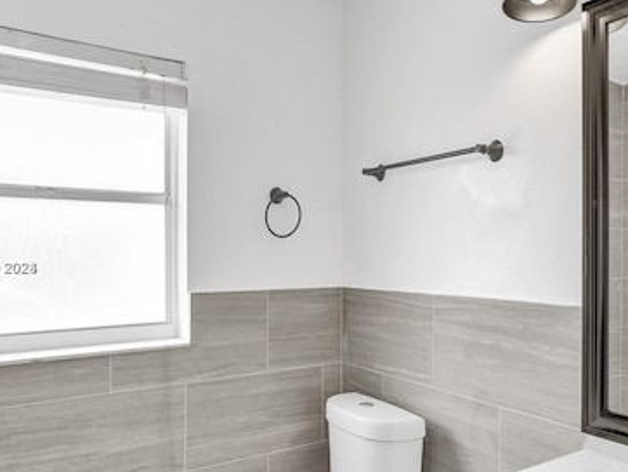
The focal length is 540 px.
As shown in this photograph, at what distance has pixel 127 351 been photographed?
6.06ft

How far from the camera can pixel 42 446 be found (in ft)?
5.65

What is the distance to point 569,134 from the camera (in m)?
1.40

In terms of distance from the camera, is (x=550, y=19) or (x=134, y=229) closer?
(x=550, y=19)

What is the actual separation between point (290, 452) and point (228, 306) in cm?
63

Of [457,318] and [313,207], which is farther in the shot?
[313,207]

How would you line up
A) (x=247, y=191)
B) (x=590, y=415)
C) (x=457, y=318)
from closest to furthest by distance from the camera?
(x=590, y=415)
(x=457, y=318)
(x=247, y=191)

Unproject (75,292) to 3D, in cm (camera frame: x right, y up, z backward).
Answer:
(-79, -19, -190)

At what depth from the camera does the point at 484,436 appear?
1.59 m

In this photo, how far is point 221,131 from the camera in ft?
6.81

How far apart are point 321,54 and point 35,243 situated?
1295 mm

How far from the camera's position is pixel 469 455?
1.64m

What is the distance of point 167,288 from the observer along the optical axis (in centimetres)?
204

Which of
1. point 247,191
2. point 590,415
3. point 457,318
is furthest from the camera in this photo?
point 247,191

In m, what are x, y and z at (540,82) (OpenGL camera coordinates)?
(0.64, 0.43, -1.49)

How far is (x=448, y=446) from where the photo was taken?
1.72 m

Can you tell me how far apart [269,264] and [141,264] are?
460 millimetres

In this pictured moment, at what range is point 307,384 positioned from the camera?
216cm

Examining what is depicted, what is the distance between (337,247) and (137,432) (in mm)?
1021

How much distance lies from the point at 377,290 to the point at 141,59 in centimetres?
115

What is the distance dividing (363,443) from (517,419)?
1.76ft

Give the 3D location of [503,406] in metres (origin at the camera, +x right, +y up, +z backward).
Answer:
(0.56, -0.51, -1.53)

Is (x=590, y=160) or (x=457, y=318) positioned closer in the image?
(x=590, y=160)
